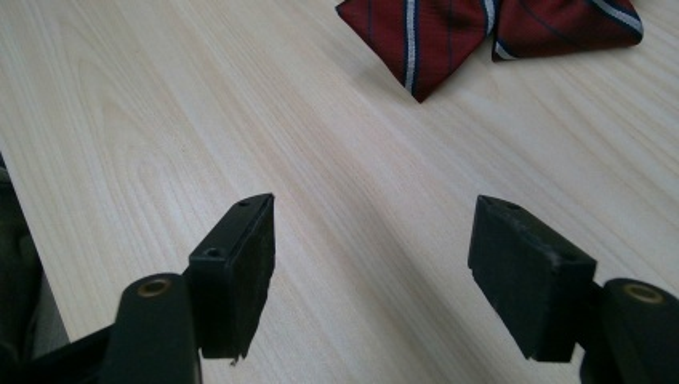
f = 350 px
Input: Where along the depth axis is point (x=511, y=365), counting from the camera?
Output: Somewhere near 5.4 inches.
Input: closer one? point (x=386, y=349) / point (x=495, y=296)
Output: That would be point (x=495, y=296).
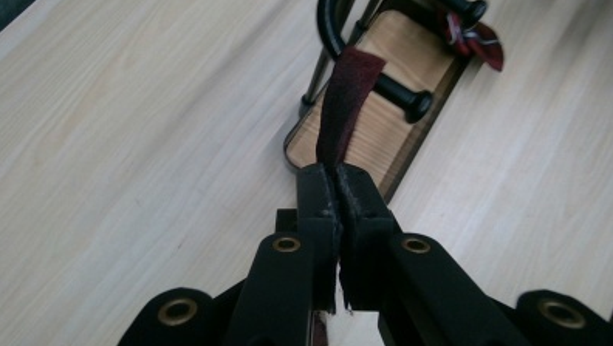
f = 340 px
Input: Where along the depth axis is point (x=237, y=47), counting from the camera?
Output: Somewhere near 12.5 inches.
Input: closer one? point (x=325, y=6) / point (x=160, y=34)
Output: That would be point (x=325, y=6).
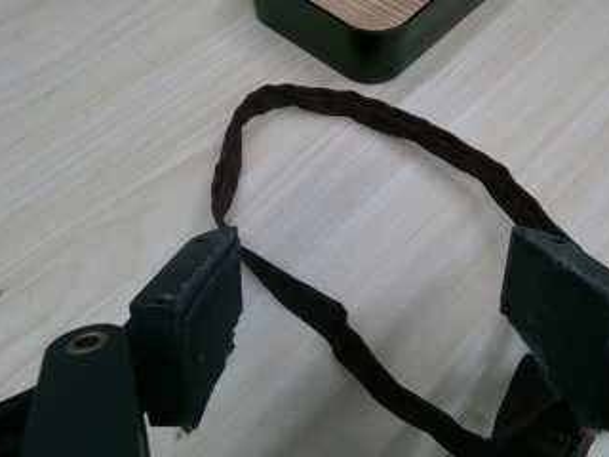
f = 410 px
Input: Where along the depth axis is point (x=164, y=19), counting from the camera?
Output: Somewhere near 9.1 inches.
Input: closer one? point (x=335, y=31) / point (x=276, y=425)
Output: That would be point (x=276, y=425).
